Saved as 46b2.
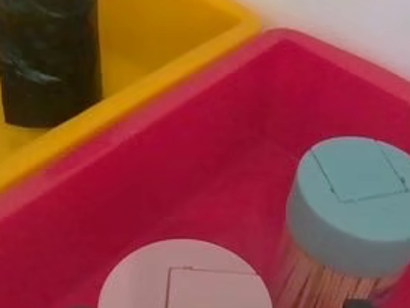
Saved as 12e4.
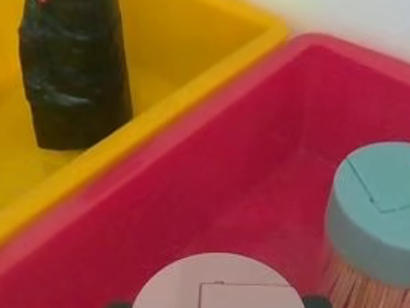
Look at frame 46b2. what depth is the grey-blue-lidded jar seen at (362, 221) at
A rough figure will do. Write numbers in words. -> seven inches
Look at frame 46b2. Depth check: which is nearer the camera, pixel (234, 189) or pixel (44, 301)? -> pixel (44, 301)
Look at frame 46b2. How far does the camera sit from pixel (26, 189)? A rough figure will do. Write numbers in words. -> eight inches
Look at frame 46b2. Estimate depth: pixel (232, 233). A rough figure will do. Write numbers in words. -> eleven inches
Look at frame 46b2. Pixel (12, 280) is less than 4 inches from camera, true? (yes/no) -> no
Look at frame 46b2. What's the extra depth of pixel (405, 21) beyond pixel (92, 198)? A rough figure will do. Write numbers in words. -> two inches
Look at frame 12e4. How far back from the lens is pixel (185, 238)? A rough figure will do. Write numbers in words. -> ten inches
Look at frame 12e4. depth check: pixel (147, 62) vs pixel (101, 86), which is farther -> pixel (147, 62)
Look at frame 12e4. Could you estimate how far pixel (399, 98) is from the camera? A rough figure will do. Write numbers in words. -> ten inches
